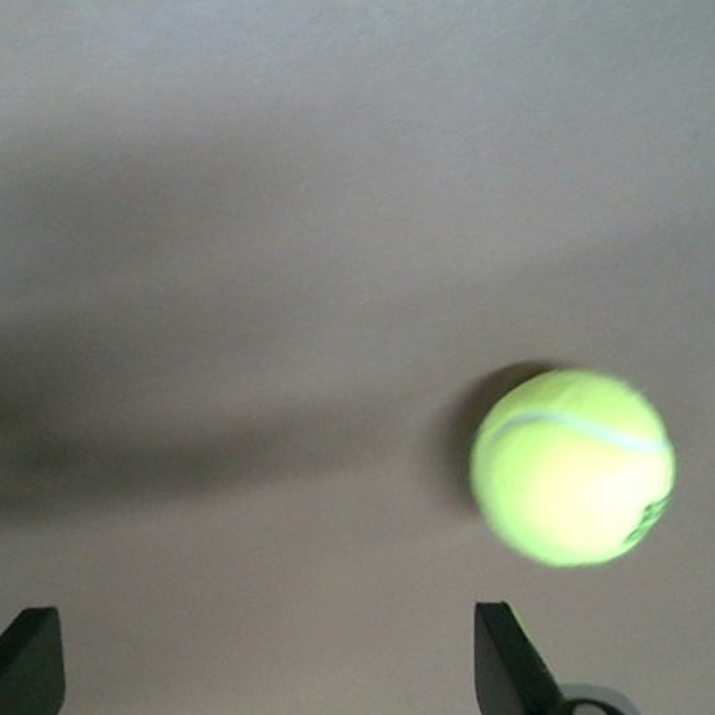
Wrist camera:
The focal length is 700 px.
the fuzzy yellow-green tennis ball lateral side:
Right
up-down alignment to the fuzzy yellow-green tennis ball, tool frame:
Up by 23 mm
